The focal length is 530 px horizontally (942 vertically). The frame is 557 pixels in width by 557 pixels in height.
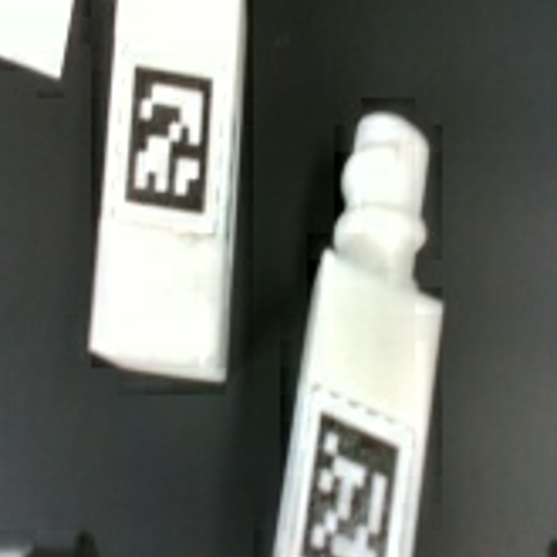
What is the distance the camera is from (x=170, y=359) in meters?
0.129

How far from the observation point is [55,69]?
6.54 inches

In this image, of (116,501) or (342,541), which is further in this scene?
(116,501)

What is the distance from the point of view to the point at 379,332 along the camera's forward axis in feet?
0.430

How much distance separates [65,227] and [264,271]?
0.060 meters

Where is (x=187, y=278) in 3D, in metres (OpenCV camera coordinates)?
(-0.022, 0.000, 0.131)

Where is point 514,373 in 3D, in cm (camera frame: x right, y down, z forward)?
(7.2, 1.6, 16.2)

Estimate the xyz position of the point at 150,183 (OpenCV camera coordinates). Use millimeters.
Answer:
(-32, -13, 133)

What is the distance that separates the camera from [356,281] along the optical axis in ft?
0.433

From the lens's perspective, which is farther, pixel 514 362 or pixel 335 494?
pixel 514 362

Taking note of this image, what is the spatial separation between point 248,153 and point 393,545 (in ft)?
0.260

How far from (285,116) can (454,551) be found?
9.0cm

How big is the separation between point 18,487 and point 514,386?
5.79 inches

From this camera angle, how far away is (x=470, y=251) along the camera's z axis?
0.166 meters

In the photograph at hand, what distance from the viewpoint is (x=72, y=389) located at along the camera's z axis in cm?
15.6

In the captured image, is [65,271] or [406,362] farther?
[65,271]

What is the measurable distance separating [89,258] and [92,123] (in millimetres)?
24

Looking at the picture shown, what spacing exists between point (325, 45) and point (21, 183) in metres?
0.096

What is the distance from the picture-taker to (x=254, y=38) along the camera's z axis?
0.558ft

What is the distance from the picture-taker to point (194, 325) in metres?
0.130

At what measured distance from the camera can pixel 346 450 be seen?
0.420 ft
